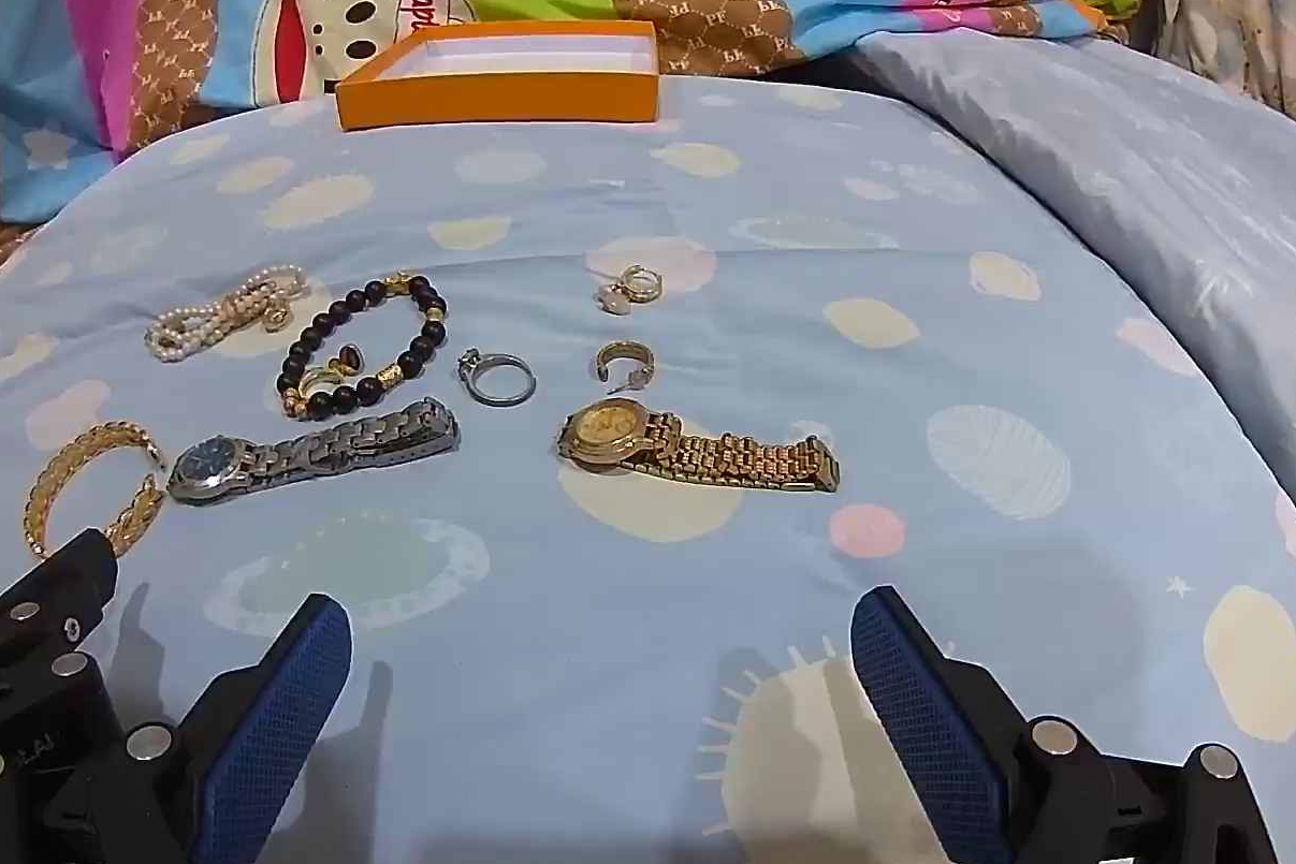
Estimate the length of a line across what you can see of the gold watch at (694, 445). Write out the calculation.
True span: about 7.4 cm
Edge pixels: (563, 427), (836, 465)
Apparent span = sqrt((836 - 563)^2 + (465 - 427)^2) = 276 px
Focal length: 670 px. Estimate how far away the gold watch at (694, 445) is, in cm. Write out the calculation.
Depth = focal length * true span / apparent span = 670 * 7.4 / 276 = 18.0 cm
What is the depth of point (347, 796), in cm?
11.2
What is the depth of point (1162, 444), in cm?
17.3
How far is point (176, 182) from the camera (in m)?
0.351
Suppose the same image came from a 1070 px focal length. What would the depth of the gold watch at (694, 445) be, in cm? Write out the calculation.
Depth = focal length * true span / apparent span = 1070 * 7.4 / 276 = 28.7 cm
